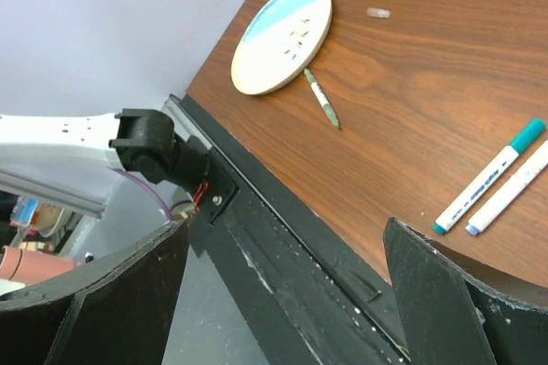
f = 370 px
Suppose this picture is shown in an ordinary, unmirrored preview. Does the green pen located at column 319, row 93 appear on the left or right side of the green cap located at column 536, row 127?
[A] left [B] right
[A] left
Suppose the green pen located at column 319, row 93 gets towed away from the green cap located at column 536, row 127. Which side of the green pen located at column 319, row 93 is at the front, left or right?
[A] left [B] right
[A] left
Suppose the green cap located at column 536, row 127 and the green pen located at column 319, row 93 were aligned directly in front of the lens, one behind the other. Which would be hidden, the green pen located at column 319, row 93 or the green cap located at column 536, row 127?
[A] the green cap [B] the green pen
[B] the green pen
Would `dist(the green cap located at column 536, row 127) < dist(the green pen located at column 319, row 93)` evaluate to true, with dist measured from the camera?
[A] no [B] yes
[B] yes
